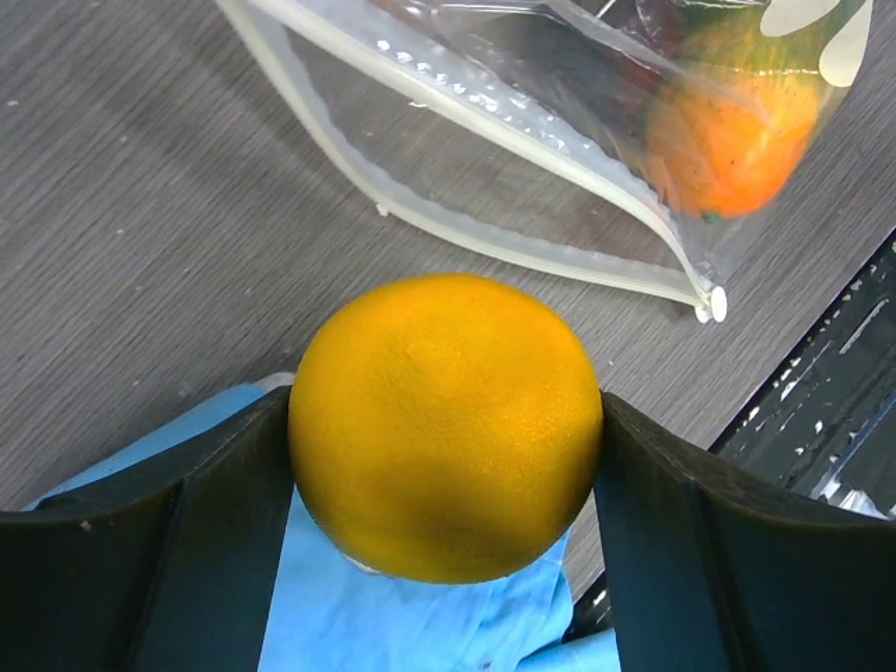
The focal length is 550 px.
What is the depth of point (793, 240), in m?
0.268
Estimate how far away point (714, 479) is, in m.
0.086
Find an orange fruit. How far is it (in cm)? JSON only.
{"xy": [730, 132], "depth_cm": 17.6}
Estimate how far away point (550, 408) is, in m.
0.114
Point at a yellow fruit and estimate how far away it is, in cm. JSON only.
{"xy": [445, 416], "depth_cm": 10.9}
